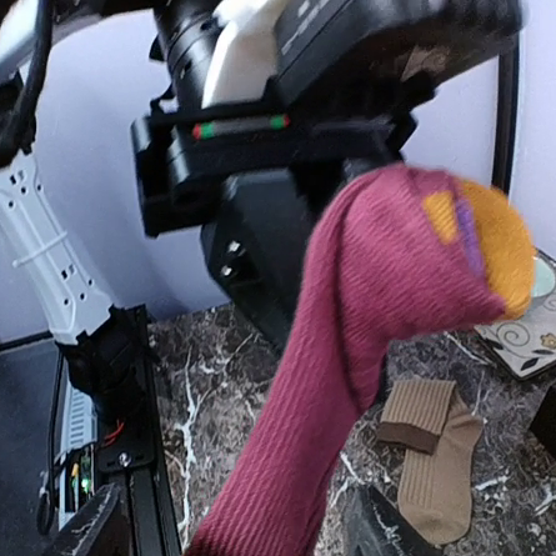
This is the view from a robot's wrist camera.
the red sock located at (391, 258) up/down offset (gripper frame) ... up: 6 centimetres
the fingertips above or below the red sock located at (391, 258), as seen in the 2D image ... below
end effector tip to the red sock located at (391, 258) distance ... 7 centimetres
